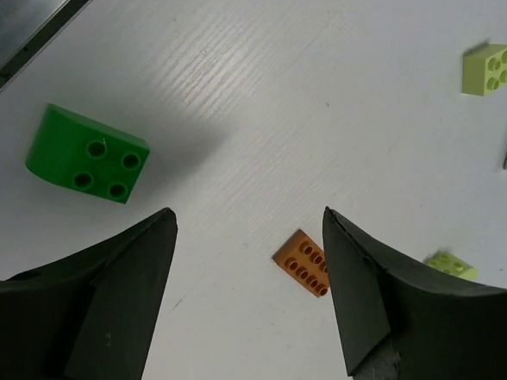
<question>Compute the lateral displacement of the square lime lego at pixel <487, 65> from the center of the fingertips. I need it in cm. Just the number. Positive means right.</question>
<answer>18</answer>
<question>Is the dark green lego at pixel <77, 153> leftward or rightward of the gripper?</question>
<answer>left</answer>
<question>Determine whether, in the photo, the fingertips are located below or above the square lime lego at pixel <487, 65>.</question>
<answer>below</answer>
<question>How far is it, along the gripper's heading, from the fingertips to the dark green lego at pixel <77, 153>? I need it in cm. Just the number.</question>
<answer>2</answer>
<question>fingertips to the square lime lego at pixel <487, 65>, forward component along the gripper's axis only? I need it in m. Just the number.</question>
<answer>0.15</answer>
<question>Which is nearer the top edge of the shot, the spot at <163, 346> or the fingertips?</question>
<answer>the fingertips</answer>
